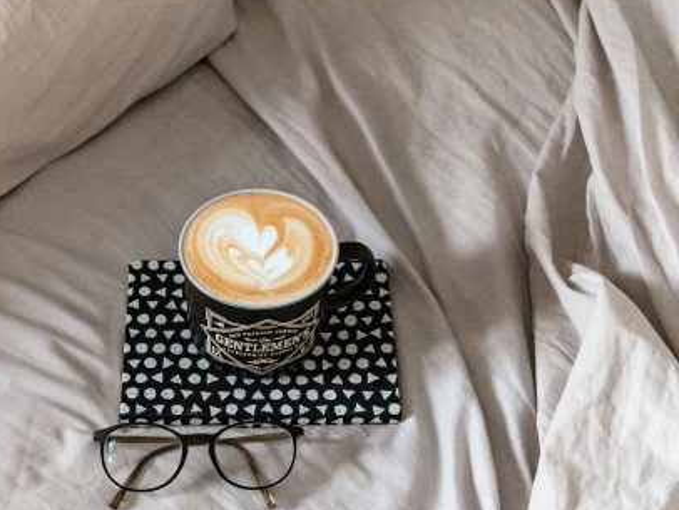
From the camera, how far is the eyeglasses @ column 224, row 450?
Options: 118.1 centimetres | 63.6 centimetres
118.1 centimetres
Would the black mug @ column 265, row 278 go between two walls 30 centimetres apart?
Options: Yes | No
Yes
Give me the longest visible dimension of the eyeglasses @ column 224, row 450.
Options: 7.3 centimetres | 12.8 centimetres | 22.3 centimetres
12.8 centimetres
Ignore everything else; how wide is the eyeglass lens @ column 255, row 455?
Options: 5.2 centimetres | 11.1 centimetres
5.2 centimetres
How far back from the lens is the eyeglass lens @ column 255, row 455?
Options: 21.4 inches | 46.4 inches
46.4 inches
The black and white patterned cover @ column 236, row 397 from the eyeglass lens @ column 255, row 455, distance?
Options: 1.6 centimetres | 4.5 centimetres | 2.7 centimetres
4.5 centimetres
